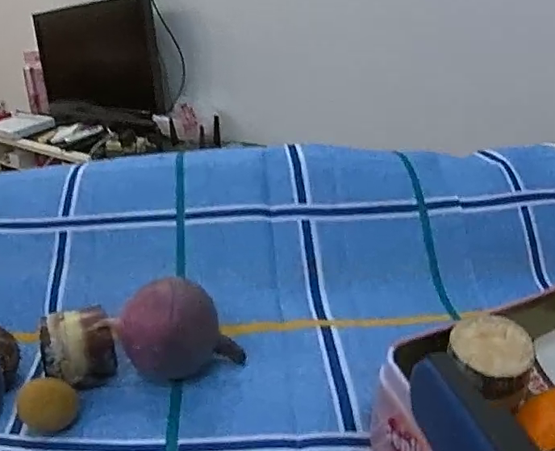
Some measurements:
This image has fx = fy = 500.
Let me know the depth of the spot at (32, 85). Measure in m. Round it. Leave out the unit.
2.15

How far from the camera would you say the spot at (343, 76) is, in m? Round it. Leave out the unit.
1.38

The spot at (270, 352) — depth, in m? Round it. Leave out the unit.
0.25

